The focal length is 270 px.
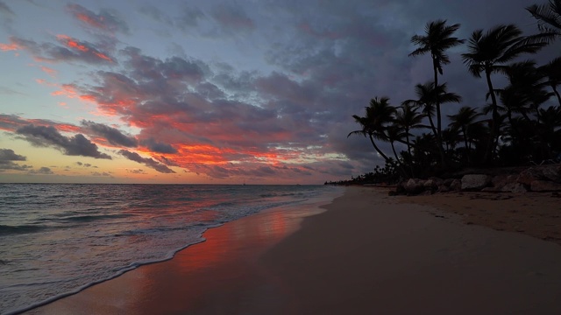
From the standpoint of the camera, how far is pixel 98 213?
16.6 metres

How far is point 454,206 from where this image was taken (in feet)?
36.9

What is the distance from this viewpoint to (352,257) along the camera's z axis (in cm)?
477

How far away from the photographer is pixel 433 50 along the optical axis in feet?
78.8

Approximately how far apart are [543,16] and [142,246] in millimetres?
20760

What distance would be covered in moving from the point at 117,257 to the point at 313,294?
4.74 metres

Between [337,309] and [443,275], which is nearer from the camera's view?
[337,309]

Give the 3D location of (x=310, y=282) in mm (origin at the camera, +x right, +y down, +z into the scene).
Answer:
(413, 1708, 3752)

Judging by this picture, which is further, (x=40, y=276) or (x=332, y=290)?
(x=40, y=276)

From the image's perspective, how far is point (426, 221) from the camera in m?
7.75

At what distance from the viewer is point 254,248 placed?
20.5 ft

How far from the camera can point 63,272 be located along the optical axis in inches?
195

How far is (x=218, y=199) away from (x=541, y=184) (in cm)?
2637

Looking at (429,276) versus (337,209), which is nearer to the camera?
(429,276)

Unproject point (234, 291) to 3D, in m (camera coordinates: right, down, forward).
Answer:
(-0.61, 1.79, 3.65)

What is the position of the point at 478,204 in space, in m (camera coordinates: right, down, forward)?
(7.84, 1.86, 10.89)

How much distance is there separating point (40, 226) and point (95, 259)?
8103mm

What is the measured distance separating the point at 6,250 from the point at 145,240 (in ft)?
10.2

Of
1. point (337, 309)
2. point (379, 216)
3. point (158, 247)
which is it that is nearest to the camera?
point (337, 309)

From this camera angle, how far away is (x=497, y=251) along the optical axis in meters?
4.40

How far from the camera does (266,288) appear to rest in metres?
3.70

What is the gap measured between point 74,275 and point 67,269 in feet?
1.70

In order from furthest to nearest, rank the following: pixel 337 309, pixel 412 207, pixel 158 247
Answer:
1. pixel 412 207
2. pixel 158 247
3. pixel 337 309
